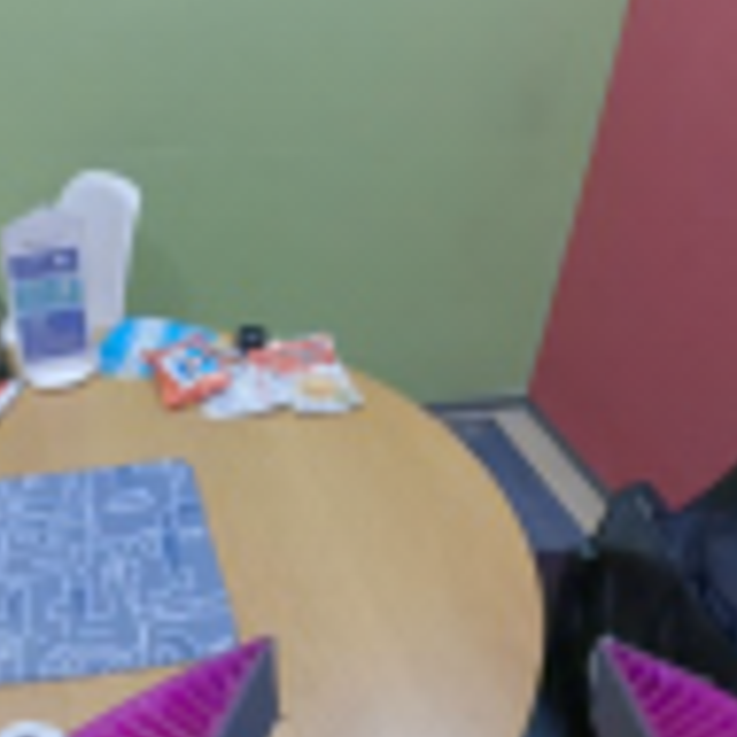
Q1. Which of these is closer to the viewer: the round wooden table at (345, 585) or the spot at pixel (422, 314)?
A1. round wooden table at (345, 585)

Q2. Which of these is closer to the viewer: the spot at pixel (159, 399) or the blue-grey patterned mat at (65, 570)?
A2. blue-grey patterned mat at (65, 570)

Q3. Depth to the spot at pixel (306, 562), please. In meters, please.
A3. 0.598

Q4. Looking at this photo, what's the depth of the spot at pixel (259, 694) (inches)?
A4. 5.4

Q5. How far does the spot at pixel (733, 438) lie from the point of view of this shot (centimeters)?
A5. 142.4

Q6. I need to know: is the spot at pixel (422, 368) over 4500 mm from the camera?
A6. No.

